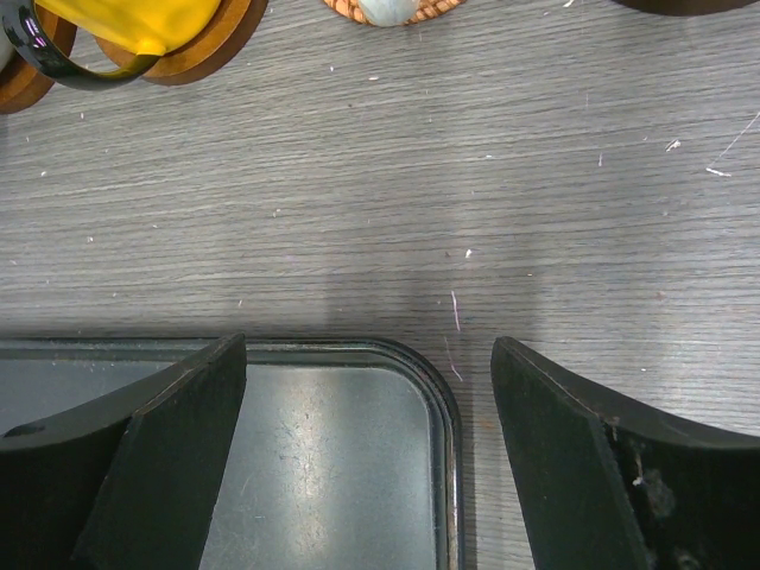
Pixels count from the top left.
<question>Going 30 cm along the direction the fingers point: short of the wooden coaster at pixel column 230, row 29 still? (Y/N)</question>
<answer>N.</answer>
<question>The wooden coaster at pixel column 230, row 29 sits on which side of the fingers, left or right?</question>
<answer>Left.</answer>
